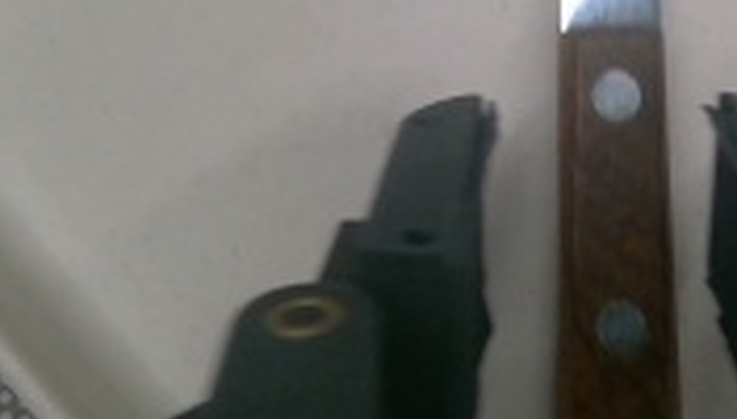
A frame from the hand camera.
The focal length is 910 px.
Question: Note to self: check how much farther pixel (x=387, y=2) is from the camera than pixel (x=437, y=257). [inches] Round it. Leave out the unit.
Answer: 2

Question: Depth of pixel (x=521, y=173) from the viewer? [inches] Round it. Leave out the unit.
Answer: 5

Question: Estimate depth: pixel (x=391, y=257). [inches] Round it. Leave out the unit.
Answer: 3

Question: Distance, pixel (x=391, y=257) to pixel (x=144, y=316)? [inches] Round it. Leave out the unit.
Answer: 2

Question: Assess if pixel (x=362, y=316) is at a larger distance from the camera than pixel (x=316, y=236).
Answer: No.

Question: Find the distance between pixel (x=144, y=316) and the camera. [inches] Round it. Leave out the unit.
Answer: 5

